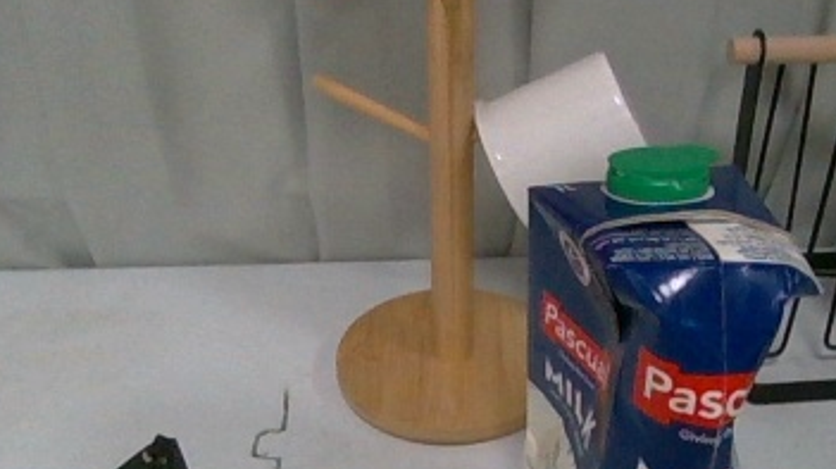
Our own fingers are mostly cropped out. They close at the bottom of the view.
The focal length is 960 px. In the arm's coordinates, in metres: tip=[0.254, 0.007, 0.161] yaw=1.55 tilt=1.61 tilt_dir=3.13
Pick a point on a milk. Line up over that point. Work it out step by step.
Milk: pixel (649, 429)
Where the gripper would land: below the picture
Offset right in the picture ≈ 0.041 m
Offset up in the picture ≈ 0.124 m
Picture right, in the arm's axes = (cos(yaw), sin(yaw)) = (cos(1.55), sin(1.55)) = (0.021, 1.000)
Picture up, in the arm's axes = (-sin(yaw), cos(yaw)) = (-1.000, 0.021)
Move = offset right × picture right + offset up × picture up = 0.041 × (0.021, 1.000) + 0.124 × (-1.000, 0.021) = (-0.123, 0.044) m
New position = tip + move = (0.254, 0.007) + (-0.123, 0.044) = (0.131, 0.051) m
Length of the move = √((-0.123)² + 0.044²) = 0.131 m
Already lined up (within 0.02 m)? 0.131 ≥ 0.02, so no
